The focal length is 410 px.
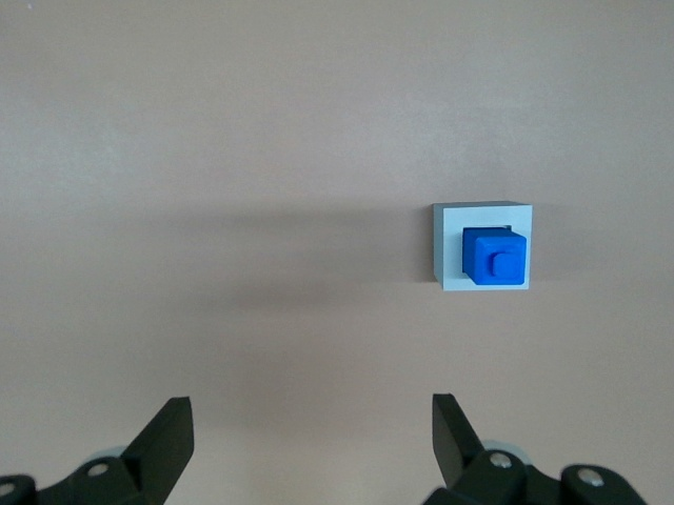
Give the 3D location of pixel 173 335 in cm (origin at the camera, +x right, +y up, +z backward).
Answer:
(-23.5, -11.5, -56.5)

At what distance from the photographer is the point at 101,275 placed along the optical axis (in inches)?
21.95

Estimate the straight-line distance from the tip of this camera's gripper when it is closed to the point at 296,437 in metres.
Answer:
0.476

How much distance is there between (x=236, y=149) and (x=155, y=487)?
0.450 m

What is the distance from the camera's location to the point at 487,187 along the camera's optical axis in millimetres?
494

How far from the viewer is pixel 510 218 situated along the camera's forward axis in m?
0.422

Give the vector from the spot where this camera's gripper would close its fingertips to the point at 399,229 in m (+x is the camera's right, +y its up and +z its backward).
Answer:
(0.083, 0.083, -0.358)

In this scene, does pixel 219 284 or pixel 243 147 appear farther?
pixel 219 284

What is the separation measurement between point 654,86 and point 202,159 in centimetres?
54.2

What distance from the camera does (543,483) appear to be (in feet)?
0.311

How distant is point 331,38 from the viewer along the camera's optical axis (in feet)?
1.569

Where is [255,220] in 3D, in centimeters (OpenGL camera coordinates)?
(-11.2, 4.2, -52.6)

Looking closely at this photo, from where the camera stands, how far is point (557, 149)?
1.575 ft

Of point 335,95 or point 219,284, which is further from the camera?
point 219,284

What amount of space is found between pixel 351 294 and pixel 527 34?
37.2 centimetres

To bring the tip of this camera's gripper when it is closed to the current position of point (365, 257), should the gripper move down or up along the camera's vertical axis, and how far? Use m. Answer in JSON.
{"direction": "up", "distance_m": 0.048}

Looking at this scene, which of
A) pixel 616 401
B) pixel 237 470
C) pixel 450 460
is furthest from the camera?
pixel 237 470

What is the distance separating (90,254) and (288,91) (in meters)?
0.349

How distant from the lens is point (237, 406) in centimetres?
57.7

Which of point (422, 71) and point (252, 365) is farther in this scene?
point (252, 365)

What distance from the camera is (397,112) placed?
0.487m

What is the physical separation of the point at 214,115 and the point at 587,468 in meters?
0.517

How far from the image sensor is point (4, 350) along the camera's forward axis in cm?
59.2

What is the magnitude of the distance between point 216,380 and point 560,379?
46.8cm

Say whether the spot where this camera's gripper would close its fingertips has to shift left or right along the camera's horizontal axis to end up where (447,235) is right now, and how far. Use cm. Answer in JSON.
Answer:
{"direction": "right", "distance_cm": 12.2}

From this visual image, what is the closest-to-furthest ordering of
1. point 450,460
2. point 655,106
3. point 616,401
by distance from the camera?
point 450,460 < point 655,106 < point 616,401

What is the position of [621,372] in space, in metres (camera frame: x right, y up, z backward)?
(0.364, -0.156, -0.522)
